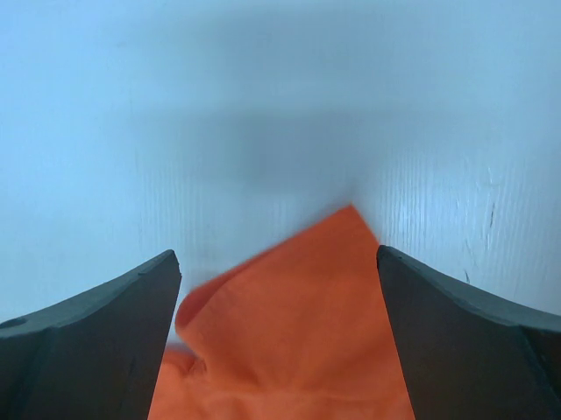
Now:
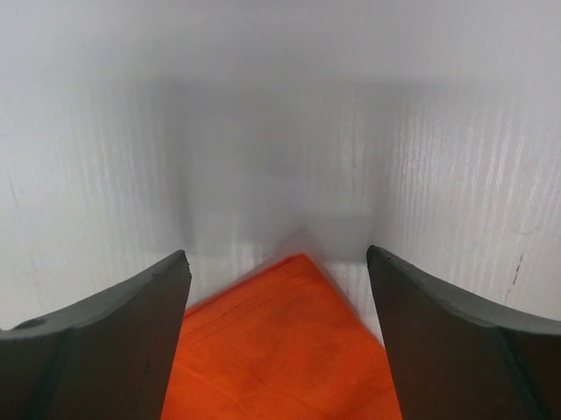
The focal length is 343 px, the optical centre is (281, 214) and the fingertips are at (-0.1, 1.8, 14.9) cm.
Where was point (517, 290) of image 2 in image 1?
[494, 231]
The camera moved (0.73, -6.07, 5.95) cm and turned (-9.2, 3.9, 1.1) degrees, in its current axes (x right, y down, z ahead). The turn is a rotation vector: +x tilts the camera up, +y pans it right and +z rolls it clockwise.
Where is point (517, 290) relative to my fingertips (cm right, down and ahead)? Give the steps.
In image 1: (494, 231)
Lens distortion: small
With the camera's turn undone = (494, 231) rotated by (9.2, -3.9, -1.1) degrees = (464, 172)
Shift in y = 172 - 290 = -118 px
Pixels from centre = 172 - 214 = -42 px
Depth = (focal length · move down - pixels from centre · move ahead) / shift = (343 · (-6.07) - (-42) · 5.95) / (-118) = (-2082.01 - (-249.9)) / (-118) = -1832.11 / (-118) = 15.5 cm
Right of the camera ≈ 10.8 cm
Down from the camera ≈ 3.5 cm
Offset = (right, down, depth) - fingertips = (10.8, 3.5, 15.5) - (-0.1, 1.8, 14.9) = (10.9, 1.7, 0.6) cm
If I closed now, would that point be between the fingertips? no
